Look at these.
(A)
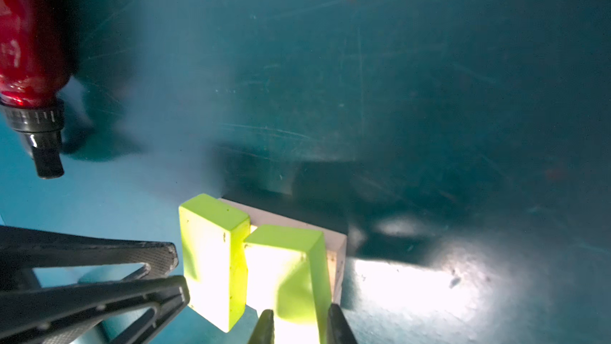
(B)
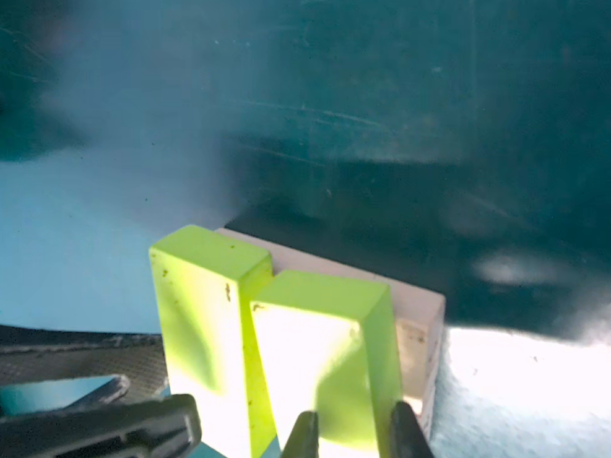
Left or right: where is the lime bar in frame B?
Left.
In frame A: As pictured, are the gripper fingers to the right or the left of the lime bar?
Right.
